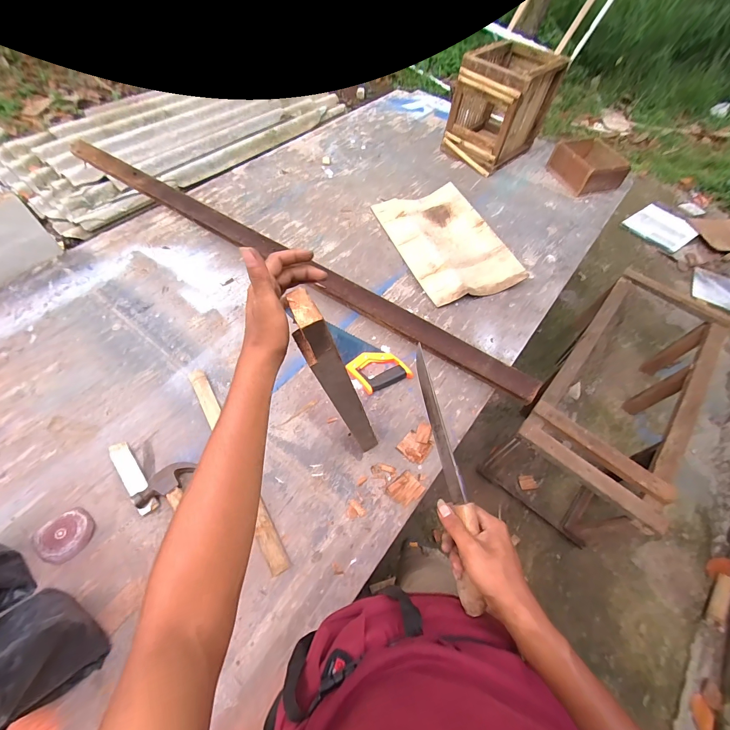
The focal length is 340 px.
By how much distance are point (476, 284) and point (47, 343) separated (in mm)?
1165

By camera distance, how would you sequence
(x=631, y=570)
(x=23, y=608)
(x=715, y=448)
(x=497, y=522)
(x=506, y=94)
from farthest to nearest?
(x=715, y=448)
(x=631, y=570)
(x=506, y=94)
(x=23, y=608)
(x=497, y=522)

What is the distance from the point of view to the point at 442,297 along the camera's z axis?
0.97 m

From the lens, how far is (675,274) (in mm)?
2156

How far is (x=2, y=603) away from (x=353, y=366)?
0.74 meters

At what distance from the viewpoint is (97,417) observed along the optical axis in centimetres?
75.4

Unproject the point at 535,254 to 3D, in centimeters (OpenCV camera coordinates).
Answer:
(56.6, -36.8, 113.1)

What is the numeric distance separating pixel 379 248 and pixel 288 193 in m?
0.42

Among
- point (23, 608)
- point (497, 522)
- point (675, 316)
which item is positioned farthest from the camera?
point (675, 316)

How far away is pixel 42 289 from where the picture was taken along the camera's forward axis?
926 mm

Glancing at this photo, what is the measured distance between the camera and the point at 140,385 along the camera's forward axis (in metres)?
0.80

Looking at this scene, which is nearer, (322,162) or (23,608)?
(23,608)

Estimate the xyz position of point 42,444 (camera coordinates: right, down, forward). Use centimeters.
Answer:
(-67.0, 16.6, 70.6)

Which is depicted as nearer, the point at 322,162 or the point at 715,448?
the point at 322,162

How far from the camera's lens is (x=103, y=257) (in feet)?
3.30

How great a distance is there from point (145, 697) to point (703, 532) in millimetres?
1967

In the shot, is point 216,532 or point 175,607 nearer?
point 175,607

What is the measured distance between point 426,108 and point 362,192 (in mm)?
747

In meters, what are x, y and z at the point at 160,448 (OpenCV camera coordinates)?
(-0.434, 0.176, 0.720)

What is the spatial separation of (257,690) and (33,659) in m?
0.31

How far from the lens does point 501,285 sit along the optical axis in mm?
1011

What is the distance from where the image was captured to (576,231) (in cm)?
120.4

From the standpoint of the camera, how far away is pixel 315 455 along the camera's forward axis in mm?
739
